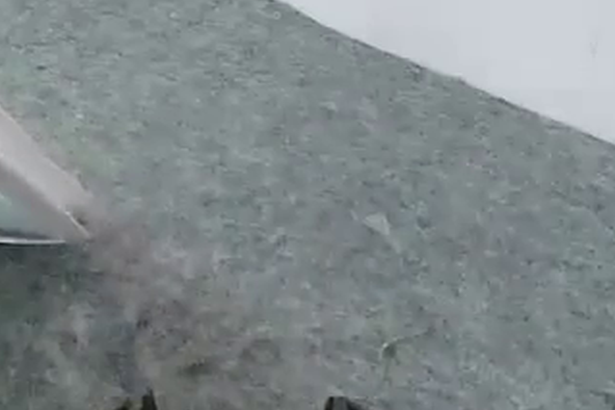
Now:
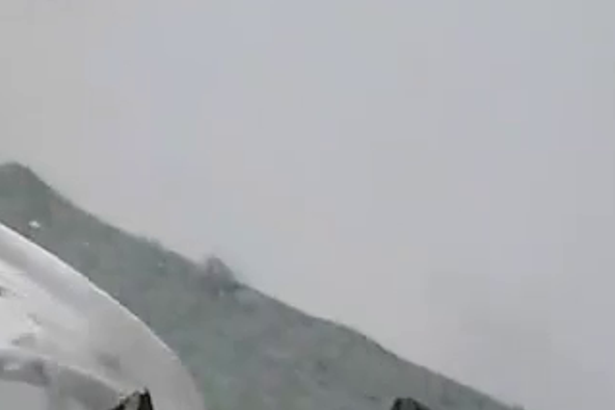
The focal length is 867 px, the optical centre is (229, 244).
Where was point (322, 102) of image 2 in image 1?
out of view
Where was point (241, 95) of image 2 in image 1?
out of view
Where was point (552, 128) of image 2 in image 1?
out of view
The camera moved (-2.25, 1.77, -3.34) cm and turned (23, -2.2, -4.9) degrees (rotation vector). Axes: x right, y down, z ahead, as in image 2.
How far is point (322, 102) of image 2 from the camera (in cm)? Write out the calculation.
In image 1: out of view, so can't triangulate
Estimated depth ≈ 50.7 cm
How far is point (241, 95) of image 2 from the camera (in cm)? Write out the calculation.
In image 1: out of view, so can't triangulate
Estimated depth ≈ 54.8 cm
